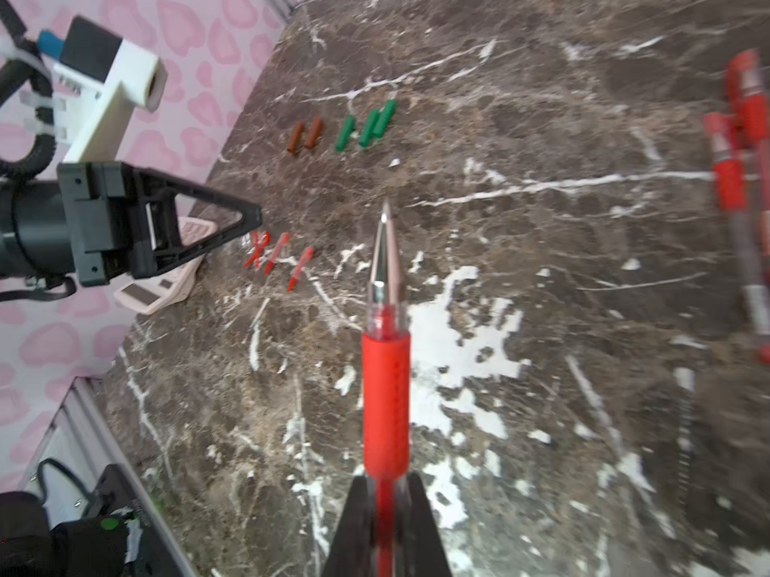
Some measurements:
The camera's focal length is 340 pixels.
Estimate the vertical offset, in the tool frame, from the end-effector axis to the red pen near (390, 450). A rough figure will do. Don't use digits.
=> Up two centimetres.
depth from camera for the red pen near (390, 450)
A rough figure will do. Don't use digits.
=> Eight centimetres.
